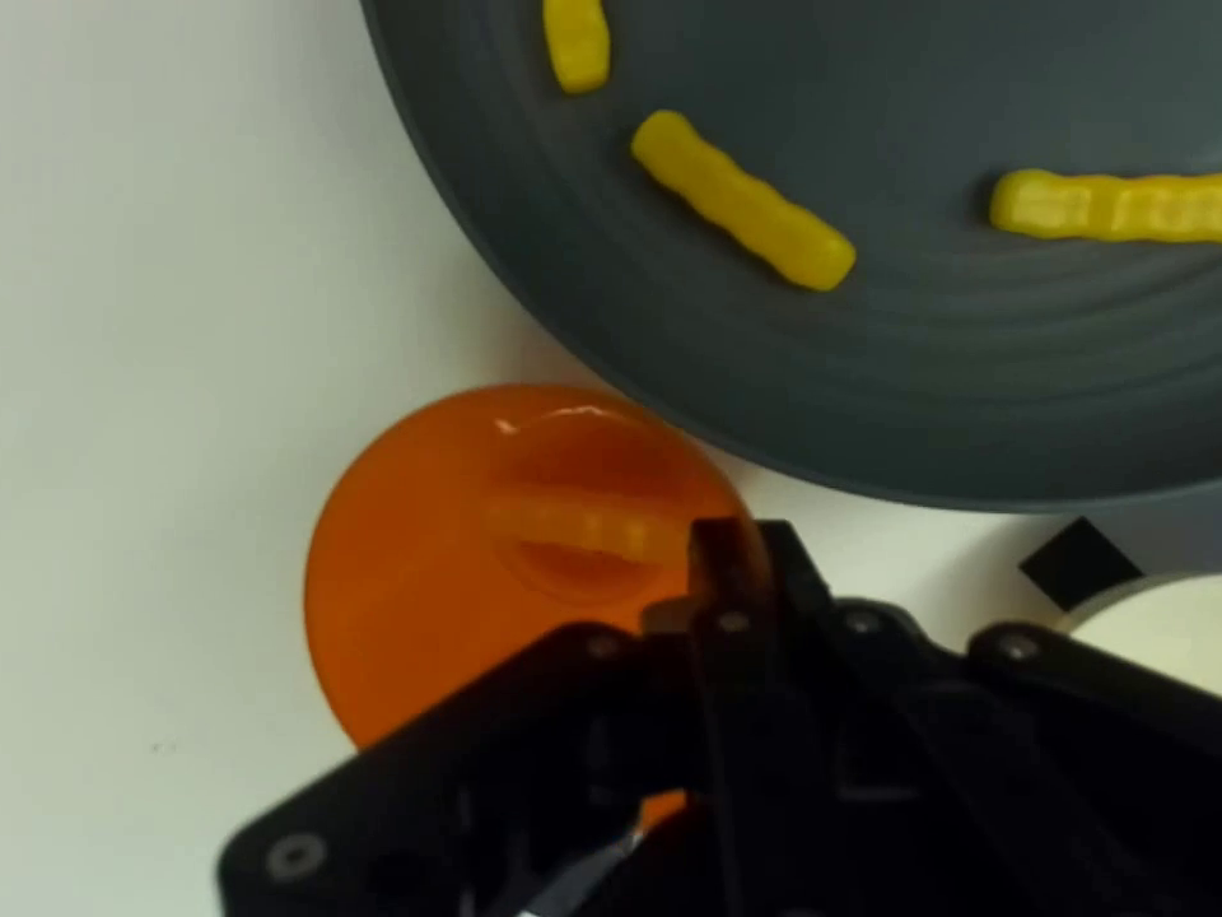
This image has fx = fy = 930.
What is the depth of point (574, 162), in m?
0.204
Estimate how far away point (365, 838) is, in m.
0.088
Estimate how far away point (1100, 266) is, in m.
0.193
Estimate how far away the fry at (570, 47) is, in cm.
19.2
